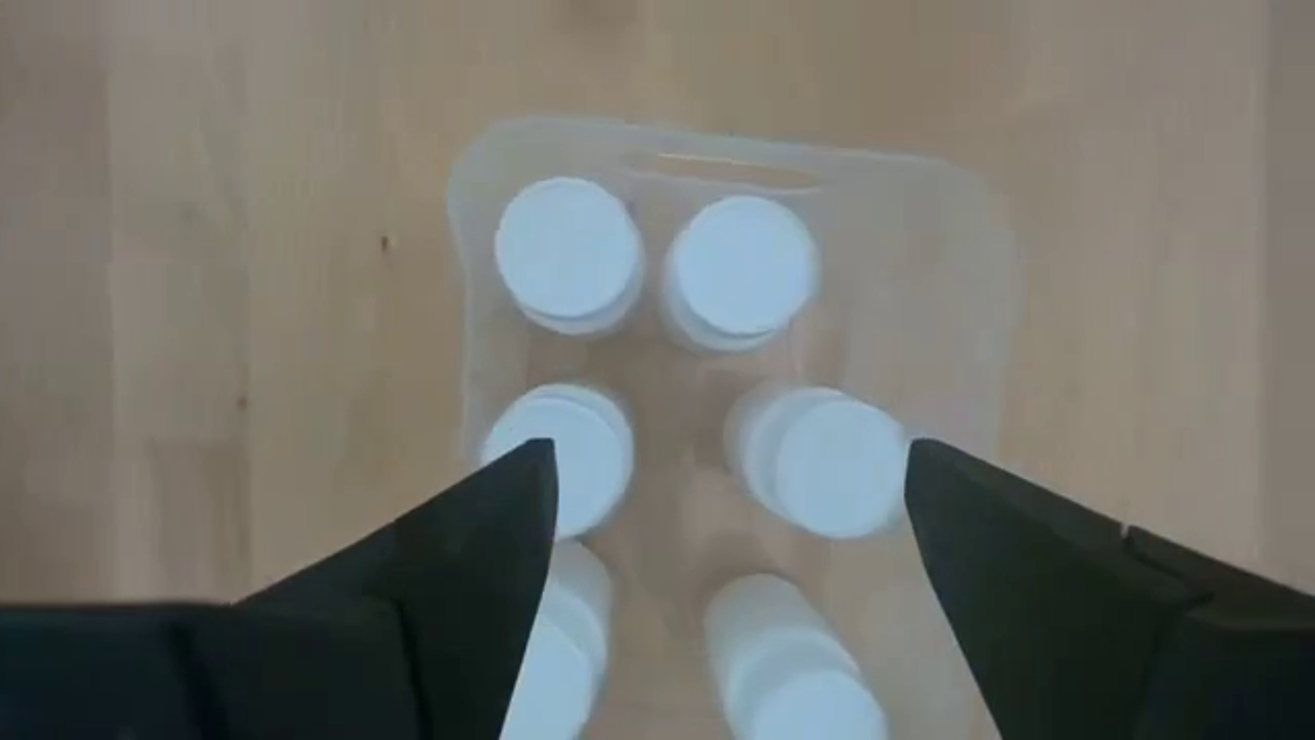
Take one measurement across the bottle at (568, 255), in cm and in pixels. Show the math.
Physical size ≈ 3.6 cm
Edge pixels: (496, 255), (642, 255)
Apparent size = 642 − 496 = 146 px
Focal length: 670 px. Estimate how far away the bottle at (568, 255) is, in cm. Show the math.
Depth = focal length × physical size ÷ apparent size = 670 × 3.6 ÷ 146 = 16.5 cm
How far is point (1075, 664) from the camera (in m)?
0.069
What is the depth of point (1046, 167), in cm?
23.8
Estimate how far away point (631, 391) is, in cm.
23.4
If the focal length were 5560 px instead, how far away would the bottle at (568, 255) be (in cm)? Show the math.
Depth = focal length × physical size ÷ apparent size = 5560 × 3.6 ÷ 146 = 137.1 cm
